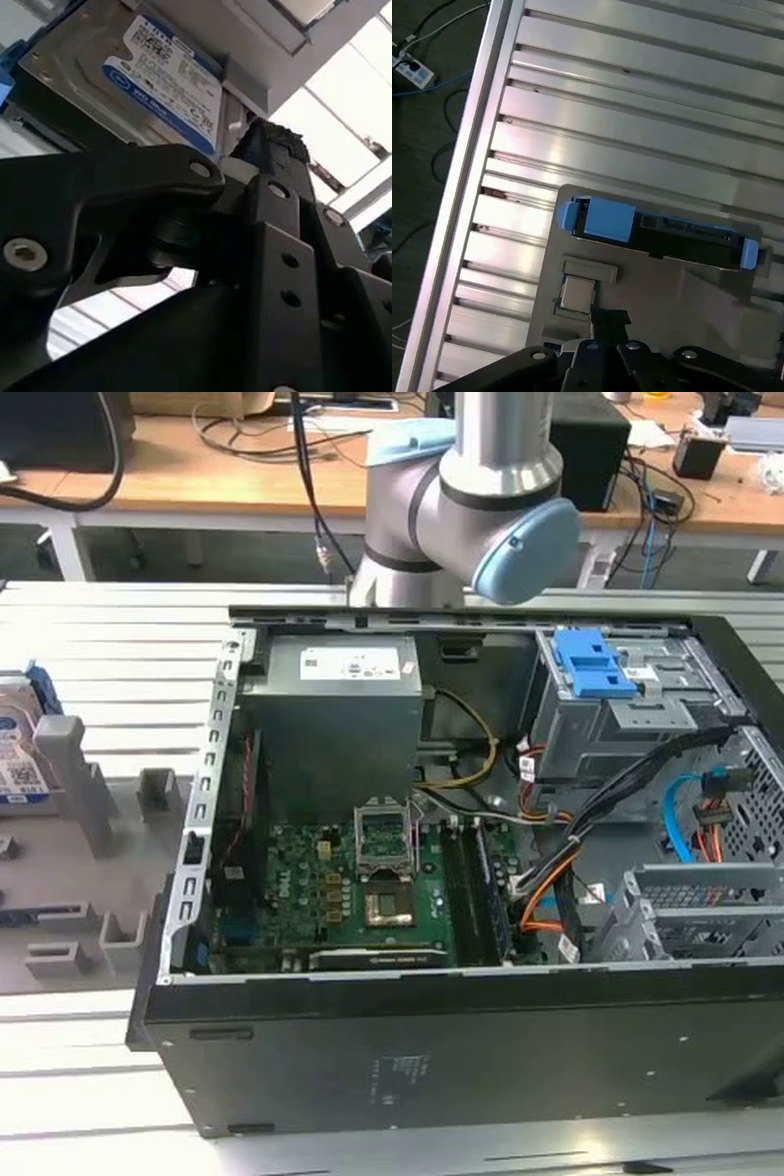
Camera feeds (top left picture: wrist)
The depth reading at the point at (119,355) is 7.0 cm.
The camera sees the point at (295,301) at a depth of 8.5 cm.
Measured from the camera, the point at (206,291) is 8.9 cm away.
